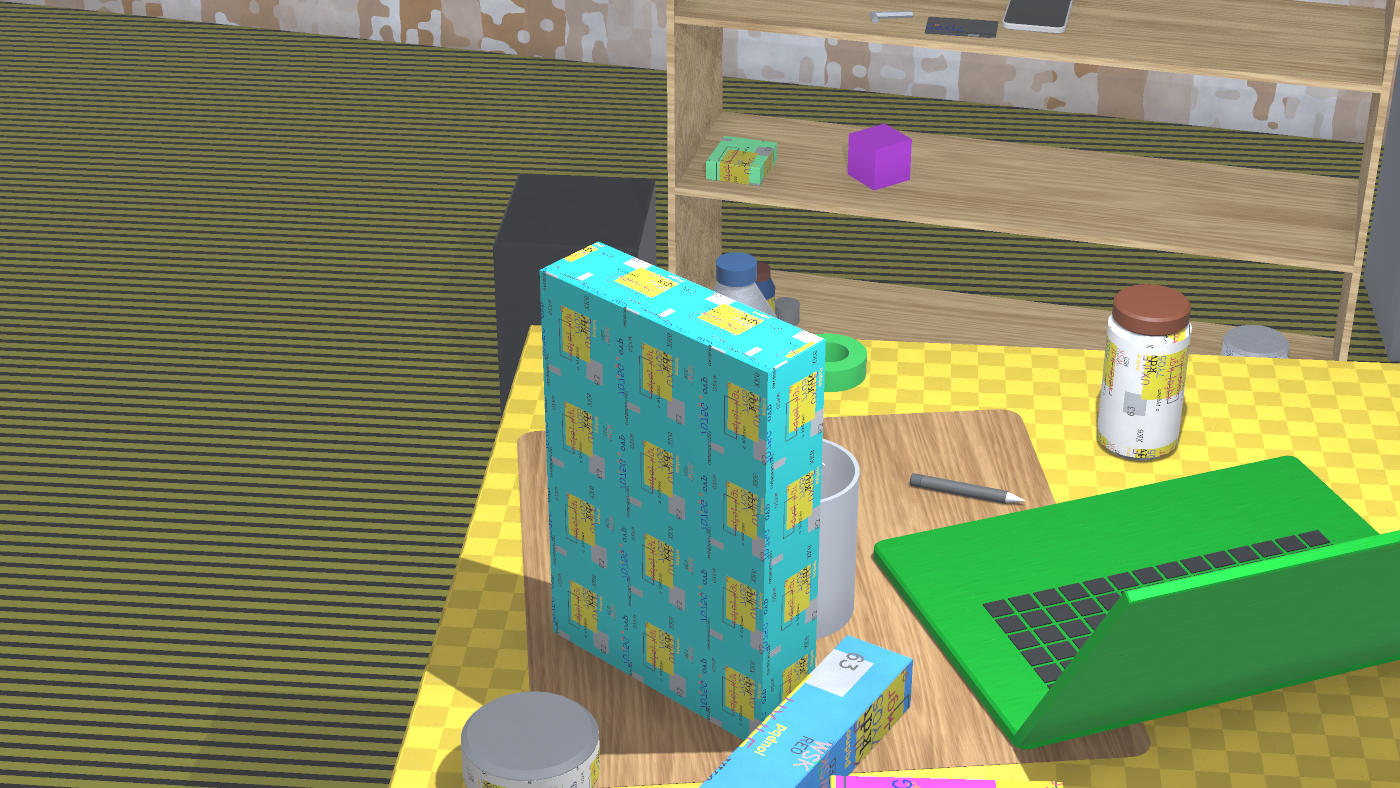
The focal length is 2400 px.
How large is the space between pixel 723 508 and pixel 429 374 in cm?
221.1

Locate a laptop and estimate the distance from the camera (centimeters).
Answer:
(1163, 635), 139.7 centimeters

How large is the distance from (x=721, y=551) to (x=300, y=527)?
1882 millimetres

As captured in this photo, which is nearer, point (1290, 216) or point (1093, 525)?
point (1093, 525)

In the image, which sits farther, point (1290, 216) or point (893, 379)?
point (1290, 216)

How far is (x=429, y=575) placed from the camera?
10.381 feet

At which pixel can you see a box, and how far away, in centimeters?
(682,483), 146.5 centimeters

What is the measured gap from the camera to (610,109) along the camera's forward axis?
14.613 ft

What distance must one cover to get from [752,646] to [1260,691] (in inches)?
13.55

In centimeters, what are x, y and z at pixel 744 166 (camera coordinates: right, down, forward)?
(5.7, -29.1, 307.1)

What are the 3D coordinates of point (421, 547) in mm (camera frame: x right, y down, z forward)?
(-373, 206, 3220)

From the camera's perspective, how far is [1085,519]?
5.641 ft

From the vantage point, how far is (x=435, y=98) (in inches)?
177.03

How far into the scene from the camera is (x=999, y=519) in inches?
67.69

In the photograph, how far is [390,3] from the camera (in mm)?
4691

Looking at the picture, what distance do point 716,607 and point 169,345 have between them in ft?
7.743

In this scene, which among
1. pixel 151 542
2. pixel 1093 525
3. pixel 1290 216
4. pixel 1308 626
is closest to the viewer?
pixel 1308 626

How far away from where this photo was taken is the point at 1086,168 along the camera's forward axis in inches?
123.06

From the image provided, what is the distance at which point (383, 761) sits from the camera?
2.836 metres
